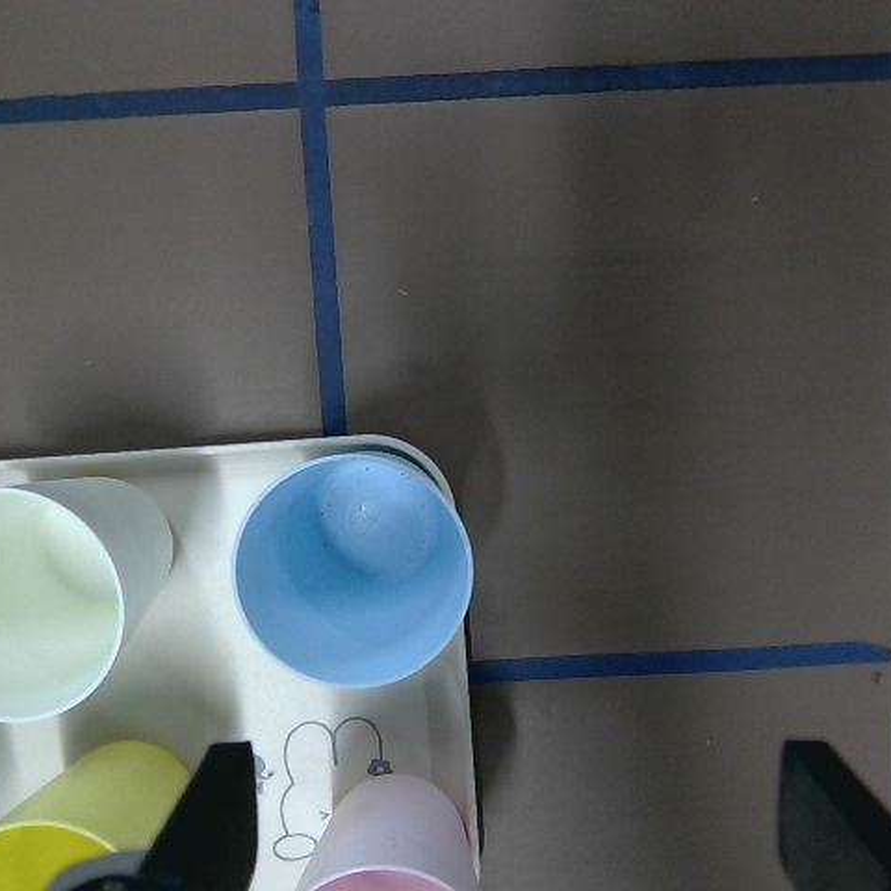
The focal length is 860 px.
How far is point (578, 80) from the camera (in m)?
0.334
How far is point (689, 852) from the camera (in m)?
0.376
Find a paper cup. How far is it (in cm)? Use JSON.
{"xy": [19, 585], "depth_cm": 31.9}
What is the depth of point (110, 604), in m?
0.345
